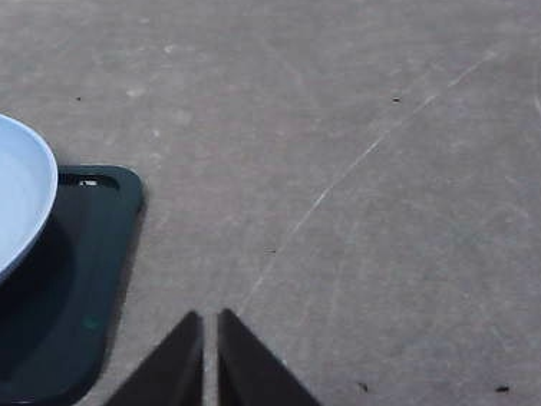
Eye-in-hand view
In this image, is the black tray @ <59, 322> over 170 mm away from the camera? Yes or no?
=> yes
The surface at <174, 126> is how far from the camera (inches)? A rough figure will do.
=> The surface at <174, 126> sits about 17 in away.
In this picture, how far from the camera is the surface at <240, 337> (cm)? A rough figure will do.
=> Somewhere near 11 cm.
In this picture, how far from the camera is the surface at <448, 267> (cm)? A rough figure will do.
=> 32 cm or so.
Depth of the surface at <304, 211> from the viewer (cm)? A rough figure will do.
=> 35 cm.
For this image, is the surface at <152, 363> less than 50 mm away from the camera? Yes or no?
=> no
